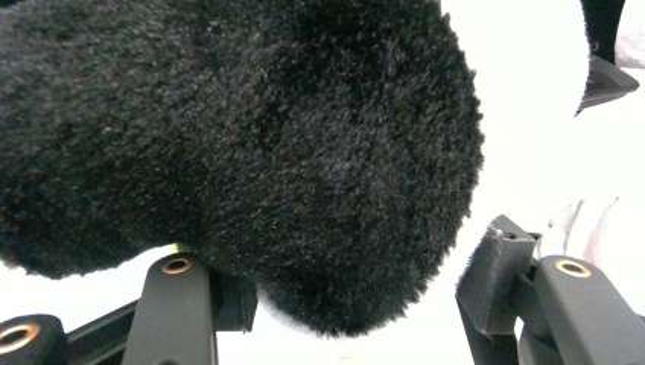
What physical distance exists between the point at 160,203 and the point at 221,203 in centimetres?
1.2

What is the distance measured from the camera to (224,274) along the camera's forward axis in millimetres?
75

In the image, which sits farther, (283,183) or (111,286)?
(111,286)

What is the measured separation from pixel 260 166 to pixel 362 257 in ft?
0.094

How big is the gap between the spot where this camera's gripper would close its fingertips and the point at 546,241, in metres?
0.333

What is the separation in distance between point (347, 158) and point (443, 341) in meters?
0.210

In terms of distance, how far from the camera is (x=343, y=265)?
0.232 feet

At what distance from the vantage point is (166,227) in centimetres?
6.9

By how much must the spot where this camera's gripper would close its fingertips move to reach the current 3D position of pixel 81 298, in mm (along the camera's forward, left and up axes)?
(119, 182, -75)

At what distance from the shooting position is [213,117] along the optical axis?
0.059 metres

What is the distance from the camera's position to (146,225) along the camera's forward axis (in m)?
0.068

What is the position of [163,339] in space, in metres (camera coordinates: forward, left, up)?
(0.053, 0.026, -0.025)

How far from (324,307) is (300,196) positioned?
0.029 metres

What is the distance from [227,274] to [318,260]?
0.022 m

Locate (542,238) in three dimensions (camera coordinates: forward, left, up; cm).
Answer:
(35.7, -23.9, -6.0)

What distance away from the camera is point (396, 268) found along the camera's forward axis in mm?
71

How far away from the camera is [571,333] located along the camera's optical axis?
5.4 cm

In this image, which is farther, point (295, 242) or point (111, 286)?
point (111, 286)

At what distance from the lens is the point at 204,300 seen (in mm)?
61

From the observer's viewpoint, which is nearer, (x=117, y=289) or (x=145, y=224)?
(x=145, y=224)

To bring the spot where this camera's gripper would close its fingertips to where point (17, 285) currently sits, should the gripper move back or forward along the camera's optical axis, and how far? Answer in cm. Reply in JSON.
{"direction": "forward", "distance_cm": 12.4}

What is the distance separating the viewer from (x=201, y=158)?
0.062 meters

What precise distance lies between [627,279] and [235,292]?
304mm

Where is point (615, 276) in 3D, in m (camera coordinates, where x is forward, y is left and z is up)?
(0.249, -0.222, -0.071)

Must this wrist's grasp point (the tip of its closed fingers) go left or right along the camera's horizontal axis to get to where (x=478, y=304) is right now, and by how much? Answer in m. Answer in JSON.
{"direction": "right", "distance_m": 0.028}
